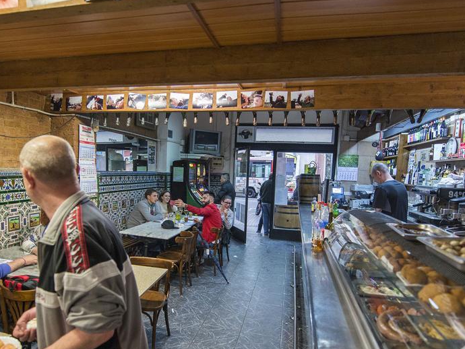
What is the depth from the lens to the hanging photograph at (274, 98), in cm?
406.6
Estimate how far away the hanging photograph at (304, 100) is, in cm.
395.5
